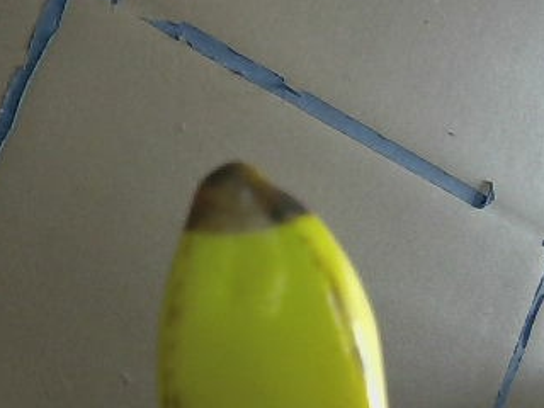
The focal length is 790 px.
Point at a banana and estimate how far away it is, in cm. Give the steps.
Position in the image: (269, 345)
Edge pixels: (158, 377), (382, 362)
Span in pixels = √((382 - 158)² + (377 - 362)²) = 225 px
Actual span ≈ 3.8 cm
Distance = focal length × actual span / span in pixels = 790 × 3.8 / 225 = 13.3 cm
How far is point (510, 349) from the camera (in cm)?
53.9
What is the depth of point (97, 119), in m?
0.356
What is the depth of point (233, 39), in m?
0.387
